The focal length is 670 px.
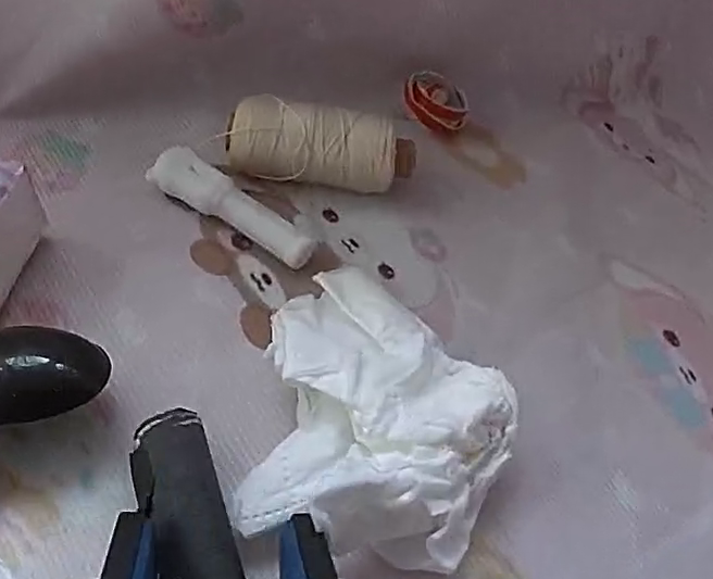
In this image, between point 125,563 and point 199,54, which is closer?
point 125,563

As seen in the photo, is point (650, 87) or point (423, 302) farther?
point (650, 87)

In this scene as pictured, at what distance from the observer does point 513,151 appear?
0.767 ft

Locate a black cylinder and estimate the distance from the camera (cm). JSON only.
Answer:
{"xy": [197, 537], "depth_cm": 11.5}

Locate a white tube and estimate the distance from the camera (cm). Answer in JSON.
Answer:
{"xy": [228, 201], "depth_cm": 18.0}

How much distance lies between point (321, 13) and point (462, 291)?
0.101 meters

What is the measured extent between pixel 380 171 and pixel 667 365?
10.2 cm

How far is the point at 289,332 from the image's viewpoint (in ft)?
0.497

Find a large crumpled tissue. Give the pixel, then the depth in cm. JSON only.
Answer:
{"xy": [390, 439], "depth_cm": 13.2}

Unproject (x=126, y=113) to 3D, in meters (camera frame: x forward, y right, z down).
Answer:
(0.207, -0.074, -0.060)

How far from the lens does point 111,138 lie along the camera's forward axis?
202 mm

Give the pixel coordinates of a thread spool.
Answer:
(314, 145)

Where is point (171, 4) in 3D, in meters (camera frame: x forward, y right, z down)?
(0.188, -0.053, -0.090)

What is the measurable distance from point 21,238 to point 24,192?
0.012 m

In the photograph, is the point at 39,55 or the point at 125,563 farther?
the point at 39,55

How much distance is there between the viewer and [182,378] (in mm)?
151

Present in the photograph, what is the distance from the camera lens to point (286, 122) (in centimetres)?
18.6

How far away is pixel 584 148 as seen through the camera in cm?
24.5

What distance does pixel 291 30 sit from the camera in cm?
20.9

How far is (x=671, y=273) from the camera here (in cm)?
21.1

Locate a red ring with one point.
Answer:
(438, 98)

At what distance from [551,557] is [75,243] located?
14.6 centimetres

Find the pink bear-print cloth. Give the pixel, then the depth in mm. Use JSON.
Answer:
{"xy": [597, 310], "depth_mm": 192}
